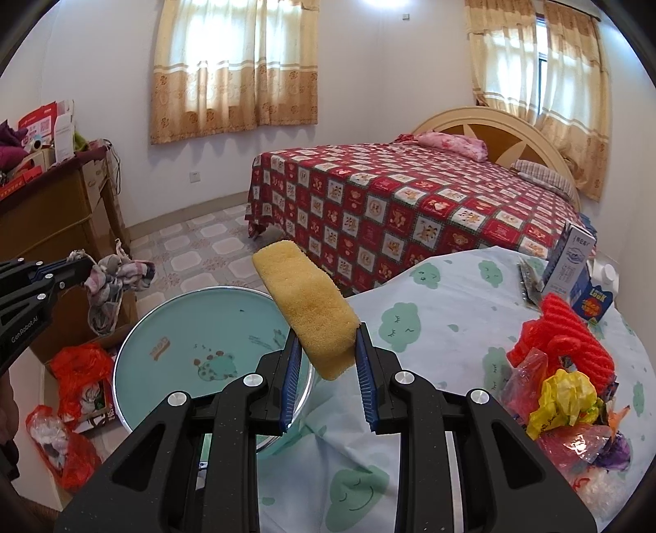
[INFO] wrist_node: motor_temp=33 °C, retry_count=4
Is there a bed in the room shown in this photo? Yes, there is.
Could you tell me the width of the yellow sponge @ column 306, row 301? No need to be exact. 3 cm
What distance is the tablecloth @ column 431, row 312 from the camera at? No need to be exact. 27 cm
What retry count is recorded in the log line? 4
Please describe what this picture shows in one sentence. The picture shows a bedroom with a bed and curtained windows, where a black two-jawed gripper is positioned at a yellow sponge near a round basin and a cloth-covered surface holding colourful crumpled wrappers.
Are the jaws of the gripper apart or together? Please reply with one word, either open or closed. Open
